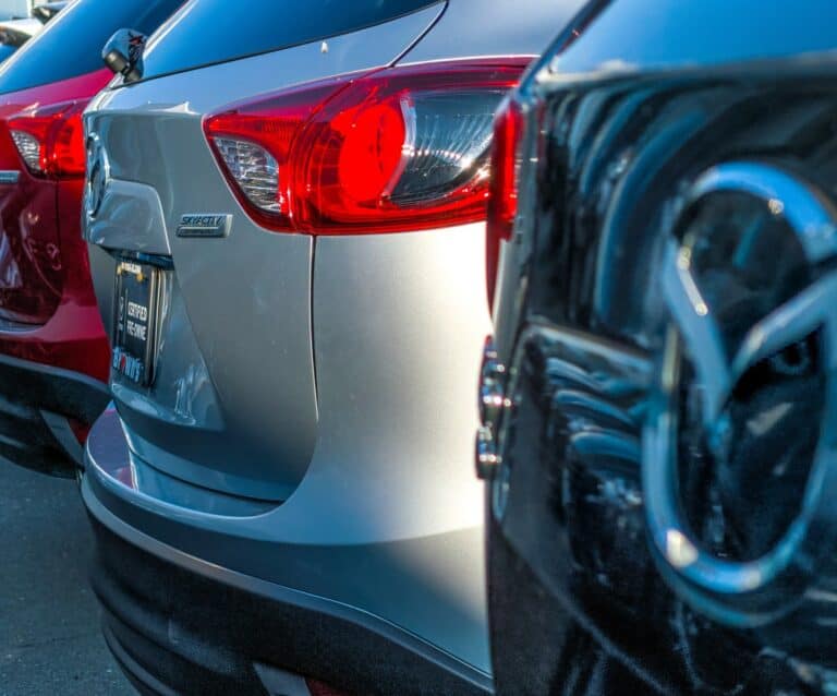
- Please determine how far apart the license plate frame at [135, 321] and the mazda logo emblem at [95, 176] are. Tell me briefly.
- I'd say 0.26 m.
